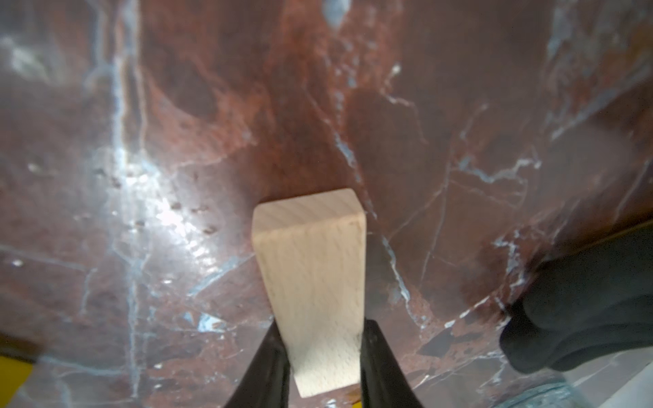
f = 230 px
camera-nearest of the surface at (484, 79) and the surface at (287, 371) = surface at (484, 79)
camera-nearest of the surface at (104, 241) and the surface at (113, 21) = surface at (113, 21)
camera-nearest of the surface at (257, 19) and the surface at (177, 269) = surface at (257, 19)
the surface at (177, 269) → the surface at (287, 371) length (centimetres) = 5
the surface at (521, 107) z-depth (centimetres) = 7
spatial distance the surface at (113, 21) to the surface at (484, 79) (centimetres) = 8
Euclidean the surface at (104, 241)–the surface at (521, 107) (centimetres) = 13
